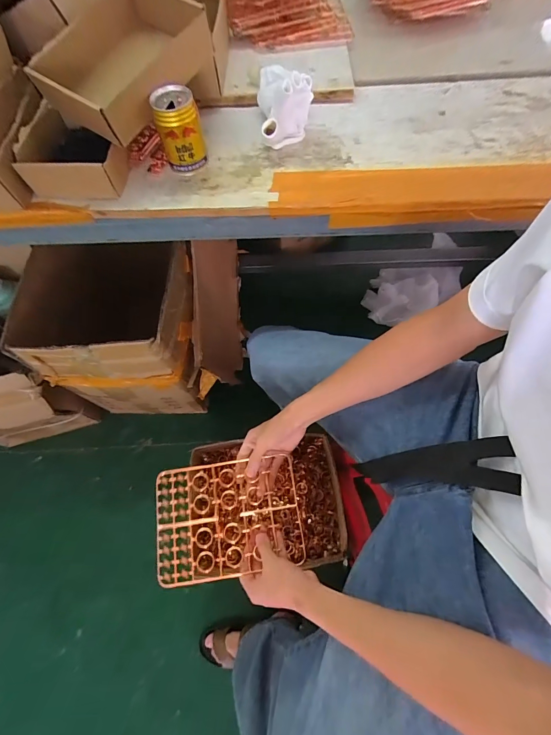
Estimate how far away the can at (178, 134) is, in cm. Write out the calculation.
Endpoints: (167, 85), (191, 173)
Actual size ≈ 13.7 cm
Size in pixels = sqrt((191 - 167)^2 + (173 - 85)^2) = 91 px
Focal length ≈ 330 px
Depth = focal length * actual size / size in pixels = 330 * 13.7 / 91 = 49.7 cm
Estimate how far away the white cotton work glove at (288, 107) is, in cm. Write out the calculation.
Endpoints: (276, 65), (276, 149)
Actual size ≈ 13.6 cm
Size in pixels = 149 - 65 = 84 px
Depth = focal length * actual size / size in pixels = 330 * 13.6 / 84 = 53.4 cm
